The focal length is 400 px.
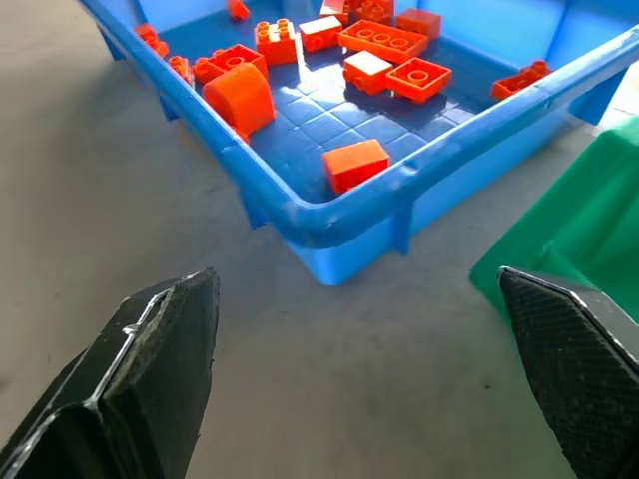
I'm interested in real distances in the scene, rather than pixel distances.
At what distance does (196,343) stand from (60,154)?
10.33 inches

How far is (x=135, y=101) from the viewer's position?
0.307 metres

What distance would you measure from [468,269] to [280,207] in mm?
97

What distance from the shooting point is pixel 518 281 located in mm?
88

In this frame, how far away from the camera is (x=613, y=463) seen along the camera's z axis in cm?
6.1

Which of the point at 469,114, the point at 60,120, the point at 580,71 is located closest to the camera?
the point at 580,71

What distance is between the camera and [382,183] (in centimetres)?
13.7

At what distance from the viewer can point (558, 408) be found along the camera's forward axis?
0.242 feet

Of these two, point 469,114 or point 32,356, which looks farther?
point 469,114

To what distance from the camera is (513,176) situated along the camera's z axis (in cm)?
21.1

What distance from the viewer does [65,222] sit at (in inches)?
9.08

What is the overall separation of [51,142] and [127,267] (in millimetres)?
153

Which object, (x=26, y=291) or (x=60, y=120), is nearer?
(x=26, y=291)

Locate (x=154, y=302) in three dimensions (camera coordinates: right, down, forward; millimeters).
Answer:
(-30, 12, 74)

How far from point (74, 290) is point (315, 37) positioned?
24.3cm

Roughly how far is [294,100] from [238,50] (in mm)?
59

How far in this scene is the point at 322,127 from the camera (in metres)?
0.249

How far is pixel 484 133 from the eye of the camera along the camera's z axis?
0.149m

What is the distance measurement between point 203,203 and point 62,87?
220 mm

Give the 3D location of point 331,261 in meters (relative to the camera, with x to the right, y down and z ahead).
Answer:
(0.007, 0.009, 0.164)

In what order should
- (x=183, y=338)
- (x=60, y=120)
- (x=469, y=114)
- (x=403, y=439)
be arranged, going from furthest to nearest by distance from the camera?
1. (x=60, y=120)
2. (x=469, y=114)
3. (x=403, y=439)
4. (x=183, y=338)

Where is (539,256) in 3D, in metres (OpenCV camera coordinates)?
(0.077, 0.006, 0.135)

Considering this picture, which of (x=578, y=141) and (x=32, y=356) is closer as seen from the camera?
(x=32, y=356)
